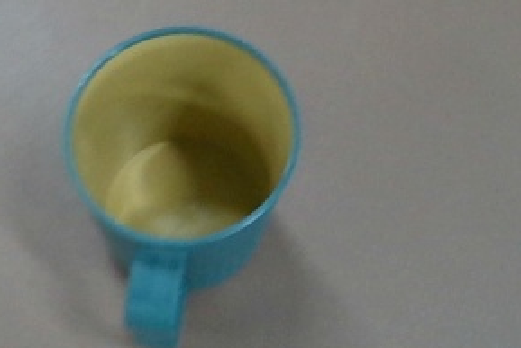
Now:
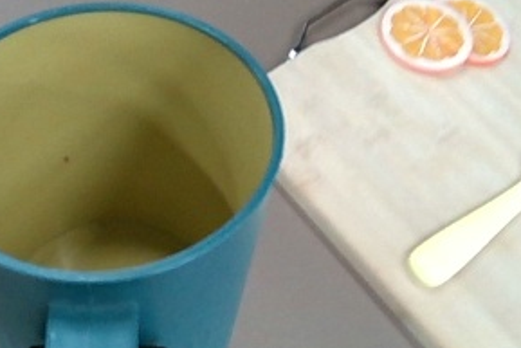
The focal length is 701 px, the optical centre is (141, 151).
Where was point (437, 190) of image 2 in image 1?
out of view
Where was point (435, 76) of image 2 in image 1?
out of view
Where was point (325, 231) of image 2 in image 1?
out of view
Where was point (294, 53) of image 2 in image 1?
out of view
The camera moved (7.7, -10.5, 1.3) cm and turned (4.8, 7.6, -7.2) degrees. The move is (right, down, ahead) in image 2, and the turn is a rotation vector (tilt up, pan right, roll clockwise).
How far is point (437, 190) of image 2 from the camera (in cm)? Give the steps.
Same point in image 1: out of view, so can't triangulate
Depth by eye ~ 40.2 cm
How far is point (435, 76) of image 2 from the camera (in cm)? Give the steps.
Same point in image 1: out of view, so can't triangulate
Depth by eye ~ 44.0 cm
